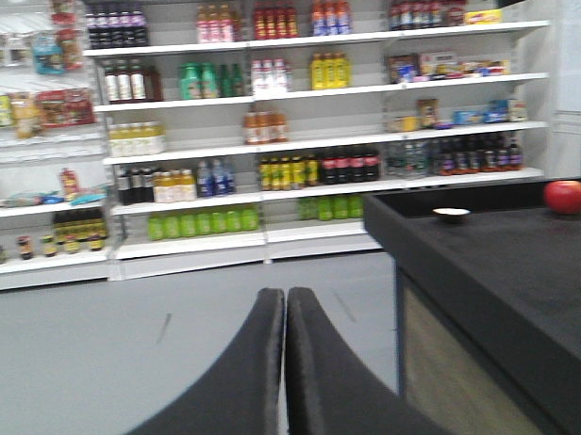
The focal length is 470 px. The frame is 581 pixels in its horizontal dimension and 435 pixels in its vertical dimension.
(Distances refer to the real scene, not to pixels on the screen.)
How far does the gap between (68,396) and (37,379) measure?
0.720ft

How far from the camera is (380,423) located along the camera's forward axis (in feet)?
0.210

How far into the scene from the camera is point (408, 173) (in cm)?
310.2

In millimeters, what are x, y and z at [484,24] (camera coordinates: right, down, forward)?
(1181, -1186, 2858)

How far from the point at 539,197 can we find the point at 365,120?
6.449 ft

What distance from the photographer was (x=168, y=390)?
5.749 ft

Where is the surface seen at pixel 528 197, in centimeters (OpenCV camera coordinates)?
(66.3, -5.7, 131.9)

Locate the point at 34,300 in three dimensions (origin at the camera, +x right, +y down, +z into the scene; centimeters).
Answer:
(-142.5, 46.4, 262.0)

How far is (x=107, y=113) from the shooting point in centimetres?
291.6

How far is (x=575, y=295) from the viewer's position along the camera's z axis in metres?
0.797

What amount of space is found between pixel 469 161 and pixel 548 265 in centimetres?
230.2

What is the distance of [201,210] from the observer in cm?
302.1

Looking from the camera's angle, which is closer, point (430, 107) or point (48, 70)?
point (48, 70)

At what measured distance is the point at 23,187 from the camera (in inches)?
118.91

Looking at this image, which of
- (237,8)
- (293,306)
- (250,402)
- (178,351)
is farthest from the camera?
(237,8)

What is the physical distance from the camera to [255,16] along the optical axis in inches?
107.50

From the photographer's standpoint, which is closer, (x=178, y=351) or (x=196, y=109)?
(x=178, y=351)

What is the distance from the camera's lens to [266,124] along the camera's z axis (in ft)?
9.625

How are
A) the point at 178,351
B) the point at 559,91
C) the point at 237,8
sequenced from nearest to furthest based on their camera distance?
the point at 178,351 → the point at 559,91 → the point at 237,8

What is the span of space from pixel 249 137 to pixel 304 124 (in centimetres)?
42.0

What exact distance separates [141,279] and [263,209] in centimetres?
93.8

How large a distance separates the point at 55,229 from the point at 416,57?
256.9 centimetres

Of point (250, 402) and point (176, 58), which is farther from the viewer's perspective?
point (176, 58)
